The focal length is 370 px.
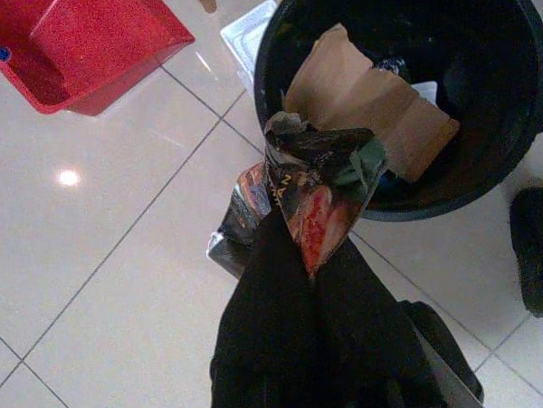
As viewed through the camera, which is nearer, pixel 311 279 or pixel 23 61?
pixel 311 279

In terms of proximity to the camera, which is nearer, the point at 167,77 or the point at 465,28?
the point at 465,28

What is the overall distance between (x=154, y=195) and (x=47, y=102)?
210 mm

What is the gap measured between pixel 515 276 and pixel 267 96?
49.4 centimetres

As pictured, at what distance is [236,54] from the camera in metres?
0.602

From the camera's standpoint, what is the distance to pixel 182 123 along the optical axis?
60.3 centimetres

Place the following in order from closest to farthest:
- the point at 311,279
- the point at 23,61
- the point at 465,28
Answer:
the point at 311,279 → the point at 465,28 → the point at 23,61

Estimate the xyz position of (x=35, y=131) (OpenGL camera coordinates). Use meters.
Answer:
(-0.402, 0.124, -0.618)

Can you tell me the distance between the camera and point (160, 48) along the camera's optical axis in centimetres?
58.0

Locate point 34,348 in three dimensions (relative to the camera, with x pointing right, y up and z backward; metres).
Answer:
(-0.419, -0.255, -0.645)

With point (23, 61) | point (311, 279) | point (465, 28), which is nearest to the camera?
point (311, 279)

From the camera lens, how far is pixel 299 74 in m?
0.416

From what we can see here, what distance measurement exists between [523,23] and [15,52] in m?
0.666

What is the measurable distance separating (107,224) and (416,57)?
21.60 inches

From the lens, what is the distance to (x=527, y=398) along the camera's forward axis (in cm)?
58.1

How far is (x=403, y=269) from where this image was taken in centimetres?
58.4

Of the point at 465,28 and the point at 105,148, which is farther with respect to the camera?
the point at 105,148

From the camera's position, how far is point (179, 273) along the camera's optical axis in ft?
2.013

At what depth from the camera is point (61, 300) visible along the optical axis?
2.078ft

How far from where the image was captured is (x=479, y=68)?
42.4 centimetres

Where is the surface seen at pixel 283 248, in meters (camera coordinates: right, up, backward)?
(0.002, -0.008, -0.069)

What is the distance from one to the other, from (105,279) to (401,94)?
548 millimetres

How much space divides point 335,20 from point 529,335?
1.817 feet
